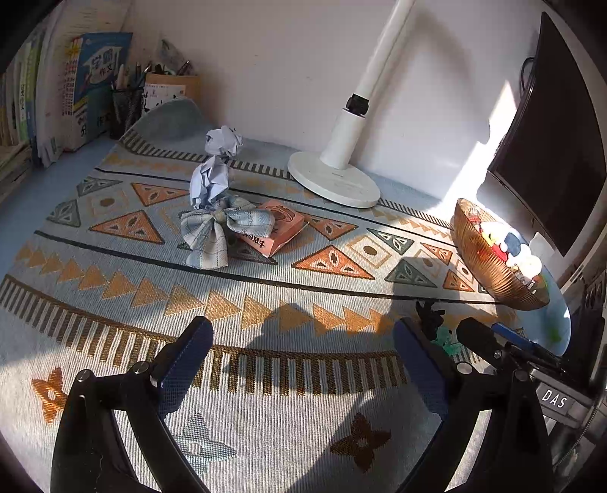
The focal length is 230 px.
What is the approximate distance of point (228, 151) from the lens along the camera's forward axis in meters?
0.29

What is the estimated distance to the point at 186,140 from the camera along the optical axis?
319 millimetres

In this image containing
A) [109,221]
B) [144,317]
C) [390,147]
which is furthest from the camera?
[390,147]

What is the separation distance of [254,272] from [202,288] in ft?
0.15

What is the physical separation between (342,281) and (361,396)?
104mm

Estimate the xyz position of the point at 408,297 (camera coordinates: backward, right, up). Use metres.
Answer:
(-0.223, 0.113, -0.046)

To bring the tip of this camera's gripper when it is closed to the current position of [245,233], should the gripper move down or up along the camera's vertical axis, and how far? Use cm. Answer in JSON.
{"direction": "up", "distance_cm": 5.2}

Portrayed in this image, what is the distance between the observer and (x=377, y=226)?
0.31m

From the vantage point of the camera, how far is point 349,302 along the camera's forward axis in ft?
0.64

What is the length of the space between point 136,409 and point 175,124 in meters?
0.37

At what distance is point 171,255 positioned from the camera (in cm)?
16.8

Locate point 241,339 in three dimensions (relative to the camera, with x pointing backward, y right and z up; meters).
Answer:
(-0.141, -0.039, -0.056)

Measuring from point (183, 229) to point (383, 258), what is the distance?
0.21 metres

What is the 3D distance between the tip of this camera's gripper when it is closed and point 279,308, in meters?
0.04

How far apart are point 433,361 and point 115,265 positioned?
21.0 centimetres

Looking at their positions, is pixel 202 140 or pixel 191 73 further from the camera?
pixel 202 140

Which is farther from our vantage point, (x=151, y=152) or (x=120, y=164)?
(x=151, y=152)

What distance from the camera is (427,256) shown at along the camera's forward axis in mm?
299

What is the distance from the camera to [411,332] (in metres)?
0.09

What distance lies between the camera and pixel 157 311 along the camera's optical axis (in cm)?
13.2

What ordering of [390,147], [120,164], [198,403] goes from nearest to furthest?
[198,403] → [120,164] → [390,147]

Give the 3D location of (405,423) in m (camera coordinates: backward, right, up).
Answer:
(-0.124, 0.076, -0.124)

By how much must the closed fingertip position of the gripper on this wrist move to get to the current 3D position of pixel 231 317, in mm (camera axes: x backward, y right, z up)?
(-20, -47, -9)

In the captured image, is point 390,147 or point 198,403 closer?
point 198,403

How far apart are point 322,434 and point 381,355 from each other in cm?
7.9

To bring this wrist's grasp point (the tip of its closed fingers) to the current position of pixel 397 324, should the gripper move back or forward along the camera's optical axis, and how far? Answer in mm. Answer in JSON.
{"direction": "back", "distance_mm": 24}

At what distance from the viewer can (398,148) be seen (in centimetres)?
42.5
